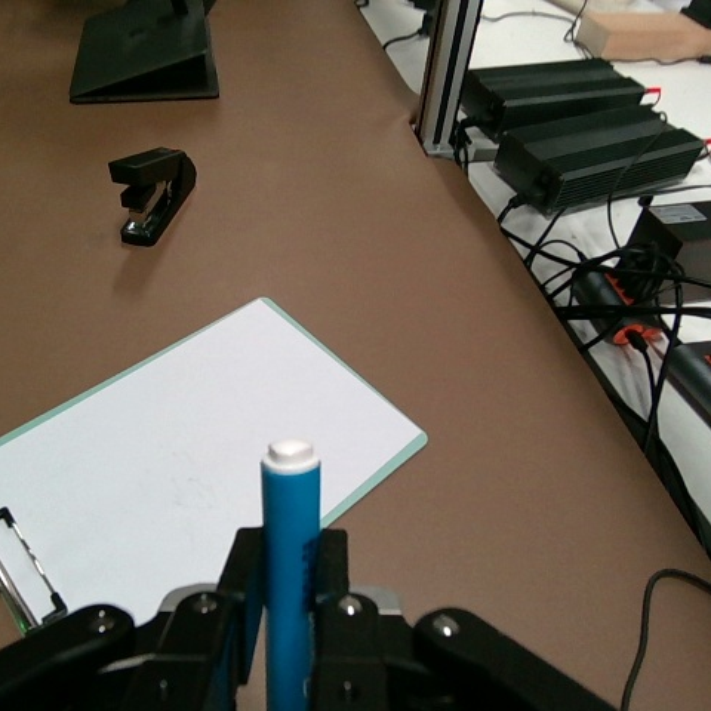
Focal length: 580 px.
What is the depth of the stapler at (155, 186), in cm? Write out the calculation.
True size ≈ 8.2 cm
Edges: (149, 152), (163, 229)
Size in the image = √((163 - 149)² + (229 - 152)²) = 78 px
Depth = focal length · true size / size in the image = 580 · 8.2 / 78 = 61.0 cm
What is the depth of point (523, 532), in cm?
42.0
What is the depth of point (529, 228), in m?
0.680
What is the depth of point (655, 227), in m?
0.580
